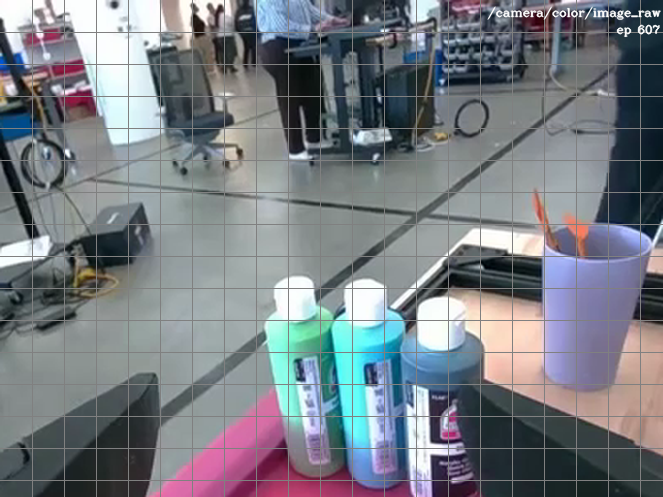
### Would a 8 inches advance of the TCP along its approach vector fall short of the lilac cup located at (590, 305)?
Yes.

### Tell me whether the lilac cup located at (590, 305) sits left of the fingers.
No.

